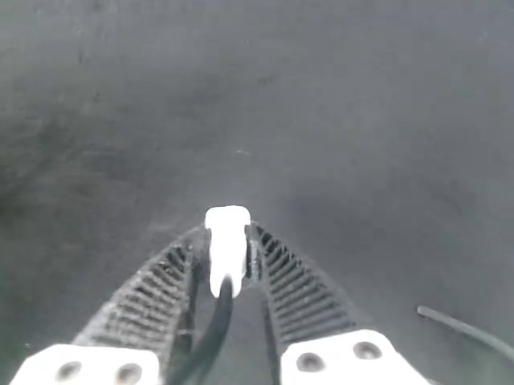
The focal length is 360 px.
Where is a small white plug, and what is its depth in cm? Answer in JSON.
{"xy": [227, 220], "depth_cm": 12.9}
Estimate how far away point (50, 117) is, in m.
0.193
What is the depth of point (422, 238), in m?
0.209
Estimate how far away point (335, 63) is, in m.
0.212
